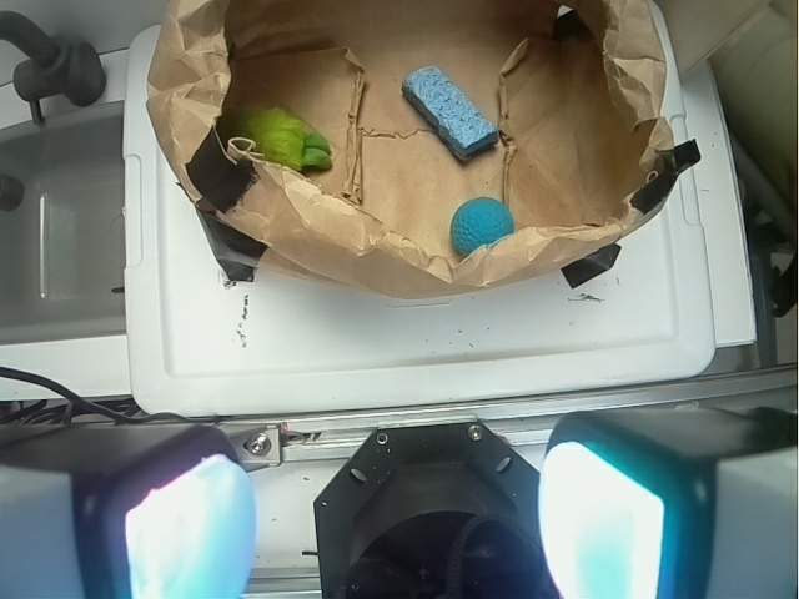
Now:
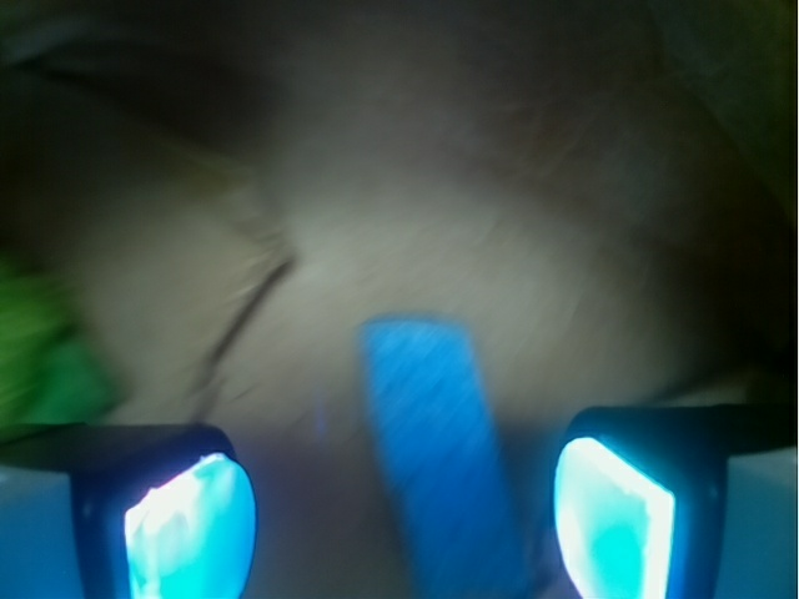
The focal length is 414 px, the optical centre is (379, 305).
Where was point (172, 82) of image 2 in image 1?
[298, 44]
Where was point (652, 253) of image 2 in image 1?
[489, 27]
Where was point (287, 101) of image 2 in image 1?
[341, 34]
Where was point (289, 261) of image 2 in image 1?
[366, 84]
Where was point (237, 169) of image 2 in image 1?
[335, 62]
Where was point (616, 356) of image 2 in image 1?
[495, 66]
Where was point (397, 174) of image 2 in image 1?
[389, 42]
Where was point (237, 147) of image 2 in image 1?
[331, 56]
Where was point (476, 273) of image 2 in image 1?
[432, 62]
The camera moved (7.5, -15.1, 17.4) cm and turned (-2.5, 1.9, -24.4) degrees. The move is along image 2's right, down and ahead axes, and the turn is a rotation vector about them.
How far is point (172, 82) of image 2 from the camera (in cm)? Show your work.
In image 1: (298, 44)
Lens distortion: too large to triangulate
Estimated depth: about 10.8 cm
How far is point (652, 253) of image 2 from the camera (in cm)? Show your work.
In image 1: (489, 27)
Lens distortion: too large to triangulate
Estimated depth: about 10.9 cm
